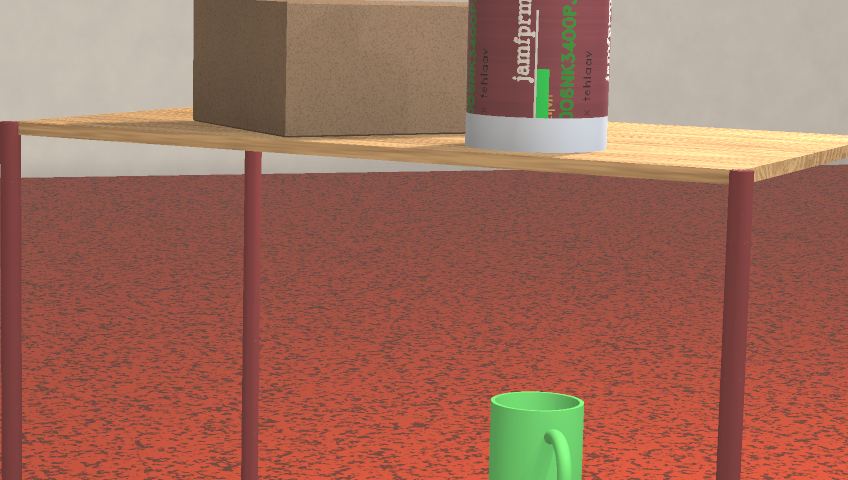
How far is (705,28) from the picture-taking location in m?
4.21

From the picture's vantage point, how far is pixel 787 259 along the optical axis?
9.281 feet

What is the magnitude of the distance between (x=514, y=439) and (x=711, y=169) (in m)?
0.59

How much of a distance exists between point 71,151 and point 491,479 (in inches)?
97.36

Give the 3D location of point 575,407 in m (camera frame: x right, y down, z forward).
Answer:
(0.105, 0.116, 1.370)

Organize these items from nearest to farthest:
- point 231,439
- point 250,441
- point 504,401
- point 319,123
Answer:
point 319,123, point 250,441, point 504,401, point 231,439

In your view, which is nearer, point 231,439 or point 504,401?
point 504,401

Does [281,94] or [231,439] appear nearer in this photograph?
[281,94]

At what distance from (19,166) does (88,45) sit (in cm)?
280.4

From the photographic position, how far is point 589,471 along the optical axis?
157.2 centimetres

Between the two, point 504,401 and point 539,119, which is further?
point 504,401

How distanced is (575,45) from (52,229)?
2.21m

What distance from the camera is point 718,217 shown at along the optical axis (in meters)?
3.32

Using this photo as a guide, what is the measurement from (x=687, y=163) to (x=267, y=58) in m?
0.21

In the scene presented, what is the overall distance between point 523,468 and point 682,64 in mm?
2925

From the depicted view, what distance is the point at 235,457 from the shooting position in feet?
5.22

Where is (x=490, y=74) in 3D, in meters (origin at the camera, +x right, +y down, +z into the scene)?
(0.029, -0.072, 0.861)

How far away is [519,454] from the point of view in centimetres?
136.2

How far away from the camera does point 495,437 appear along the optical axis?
137.6 cm

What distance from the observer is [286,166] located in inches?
153.30

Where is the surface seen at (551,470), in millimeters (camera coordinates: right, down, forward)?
(88, 159, 1362)

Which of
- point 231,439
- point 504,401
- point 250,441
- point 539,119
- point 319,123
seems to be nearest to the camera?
point 539,119

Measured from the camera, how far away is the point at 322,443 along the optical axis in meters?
1.65
